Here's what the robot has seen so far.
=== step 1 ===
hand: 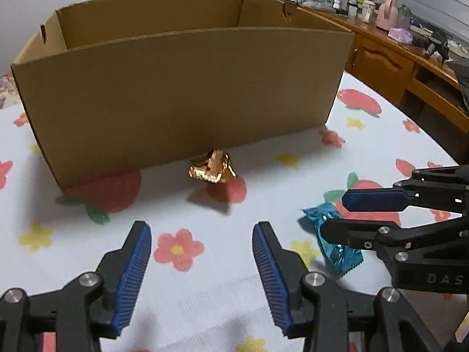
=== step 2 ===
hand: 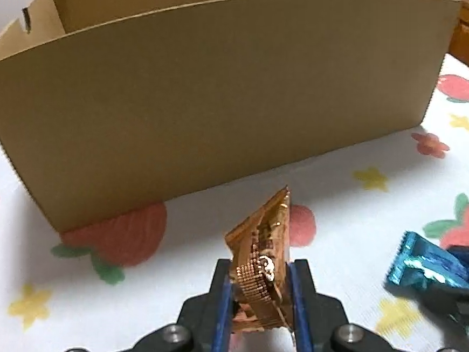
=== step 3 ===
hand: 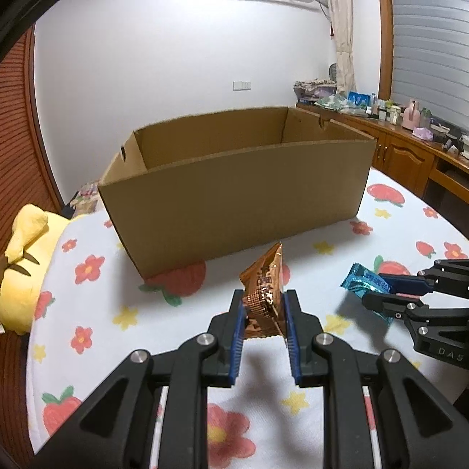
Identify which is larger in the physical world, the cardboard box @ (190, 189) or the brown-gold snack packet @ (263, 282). cardboard box
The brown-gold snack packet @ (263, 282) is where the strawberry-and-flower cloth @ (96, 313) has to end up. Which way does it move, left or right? right
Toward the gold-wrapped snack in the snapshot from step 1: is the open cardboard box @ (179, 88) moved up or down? down
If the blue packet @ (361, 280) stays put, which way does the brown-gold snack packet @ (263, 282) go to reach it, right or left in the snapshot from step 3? right
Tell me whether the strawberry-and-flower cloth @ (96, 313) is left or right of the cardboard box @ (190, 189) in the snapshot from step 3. left
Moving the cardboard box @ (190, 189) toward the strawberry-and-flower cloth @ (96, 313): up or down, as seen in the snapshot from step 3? down
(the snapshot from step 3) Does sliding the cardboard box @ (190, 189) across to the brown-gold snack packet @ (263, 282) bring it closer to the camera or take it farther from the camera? closer
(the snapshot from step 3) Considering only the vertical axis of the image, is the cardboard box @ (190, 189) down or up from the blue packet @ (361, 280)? up
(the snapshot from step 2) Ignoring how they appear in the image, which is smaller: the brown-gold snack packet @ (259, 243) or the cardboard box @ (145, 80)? brown-gold snack packet
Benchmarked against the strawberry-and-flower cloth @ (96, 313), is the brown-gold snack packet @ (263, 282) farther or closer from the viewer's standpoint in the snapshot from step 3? closer
